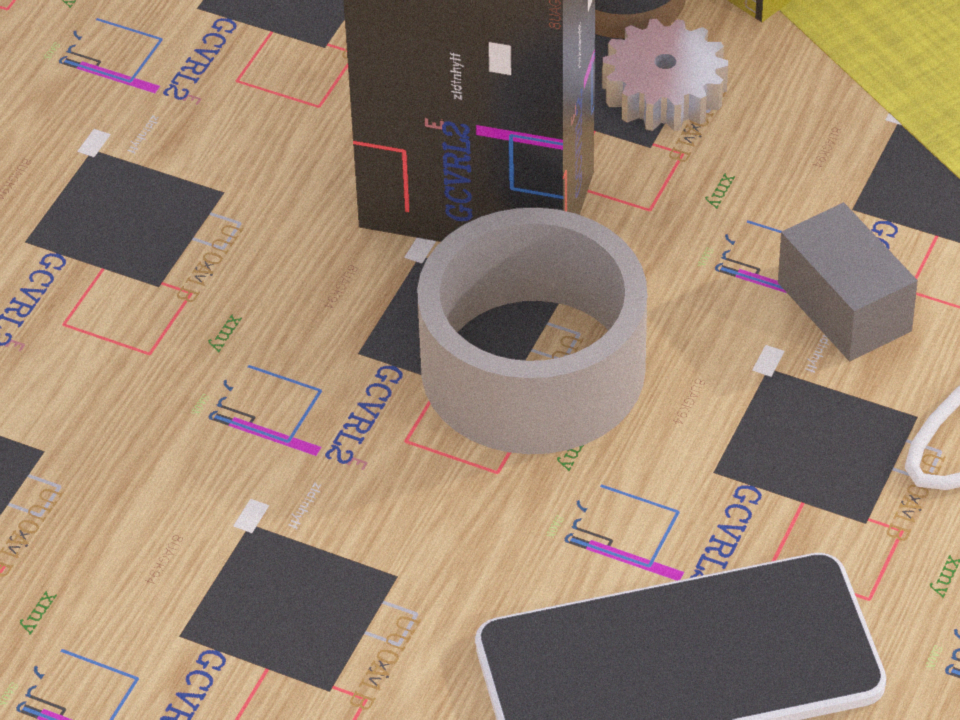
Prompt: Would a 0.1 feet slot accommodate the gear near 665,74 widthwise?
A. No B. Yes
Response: A

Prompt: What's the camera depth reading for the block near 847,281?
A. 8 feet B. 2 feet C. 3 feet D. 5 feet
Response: D

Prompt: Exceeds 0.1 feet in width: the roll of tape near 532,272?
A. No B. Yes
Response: B

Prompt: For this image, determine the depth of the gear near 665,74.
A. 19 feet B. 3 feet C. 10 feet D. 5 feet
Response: D

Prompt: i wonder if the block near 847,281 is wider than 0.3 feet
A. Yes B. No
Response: B

